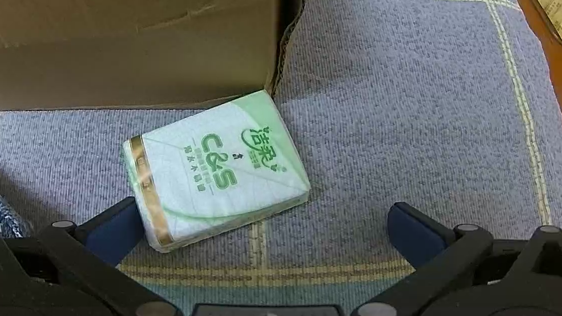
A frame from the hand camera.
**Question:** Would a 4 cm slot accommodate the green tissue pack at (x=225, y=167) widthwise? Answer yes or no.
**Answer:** no

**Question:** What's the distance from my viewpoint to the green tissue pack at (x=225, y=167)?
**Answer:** 13.7 cm

